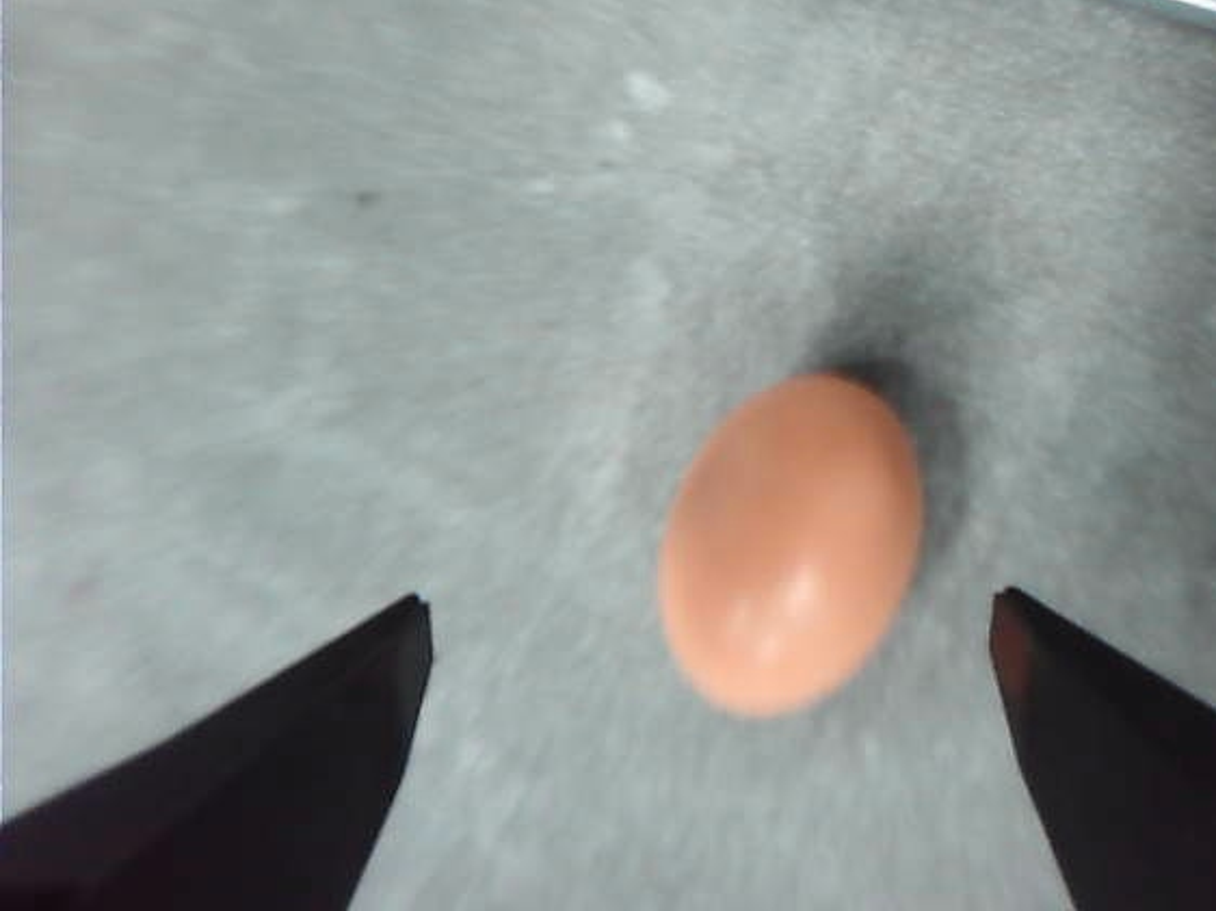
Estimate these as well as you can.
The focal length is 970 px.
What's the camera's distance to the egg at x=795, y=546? 15.7 centimeters
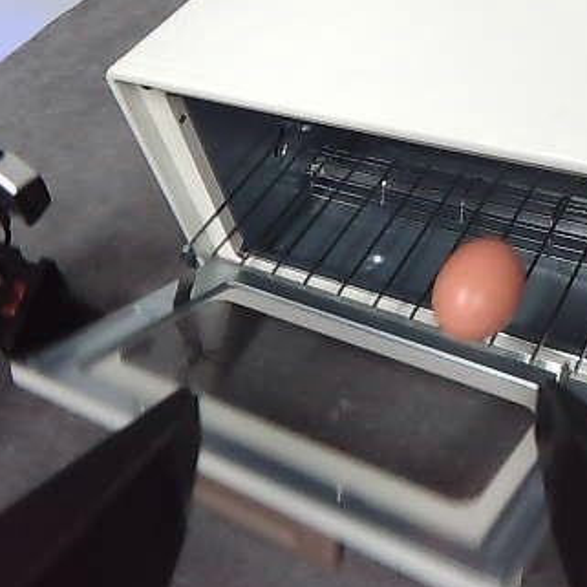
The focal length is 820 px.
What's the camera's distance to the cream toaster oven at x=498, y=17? 42.4 centimeters
